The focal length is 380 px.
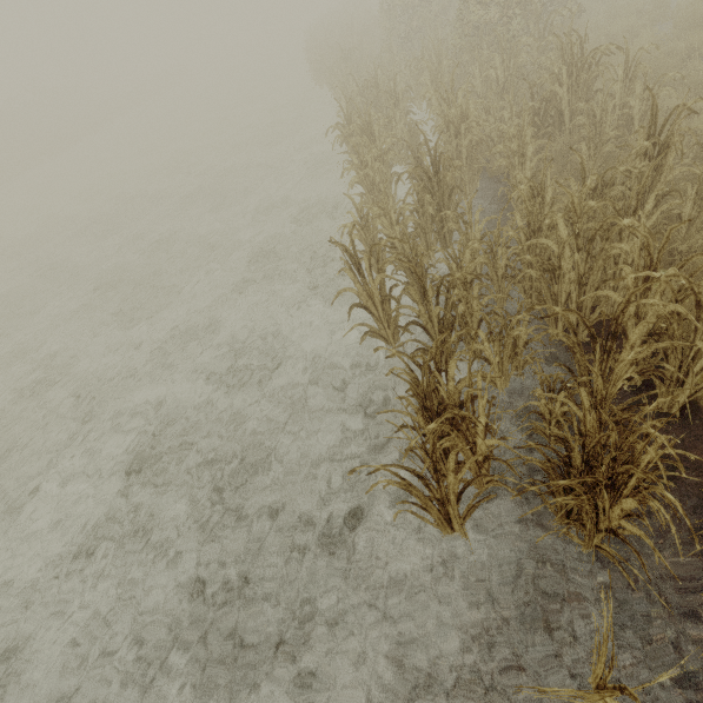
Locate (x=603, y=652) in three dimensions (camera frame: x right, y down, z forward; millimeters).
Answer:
(1411, 1686, 2127)

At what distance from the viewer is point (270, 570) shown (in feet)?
13.0

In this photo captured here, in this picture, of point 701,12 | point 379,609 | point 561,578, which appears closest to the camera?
point 561,578

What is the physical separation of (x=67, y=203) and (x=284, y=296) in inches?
791

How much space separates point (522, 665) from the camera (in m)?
2.87

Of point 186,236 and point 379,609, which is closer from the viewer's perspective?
point 379,609

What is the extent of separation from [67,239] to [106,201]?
11.7 ft

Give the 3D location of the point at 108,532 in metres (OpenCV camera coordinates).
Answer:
(-3.13, 2.33, 4.89)

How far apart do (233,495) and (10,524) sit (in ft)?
12.1

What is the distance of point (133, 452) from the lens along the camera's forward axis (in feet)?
18.8

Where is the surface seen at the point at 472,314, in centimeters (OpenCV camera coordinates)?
(137, -41, 424)

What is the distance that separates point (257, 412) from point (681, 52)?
11813mm

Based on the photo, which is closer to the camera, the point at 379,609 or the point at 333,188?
the point at 379,609

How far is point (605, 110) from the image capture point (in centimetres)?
579

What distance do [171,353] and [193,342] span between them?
1.54 feet

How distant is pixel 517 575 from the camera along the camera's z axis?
325 cm

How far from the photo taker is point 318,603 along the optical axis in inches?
142

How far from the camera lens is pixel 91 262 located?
12.2 metres

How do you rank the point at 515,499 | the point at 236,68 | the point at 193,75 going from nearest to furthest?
the point at 515,499 → the point at 236,68 → the point at 193,75

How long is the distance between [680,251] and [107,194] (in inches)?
872

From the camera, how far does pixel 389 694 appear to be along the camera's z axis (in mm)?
3017

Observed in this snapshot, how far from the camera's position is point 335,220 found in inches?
355

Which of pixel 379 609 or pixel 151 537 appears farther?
pixel 151 537
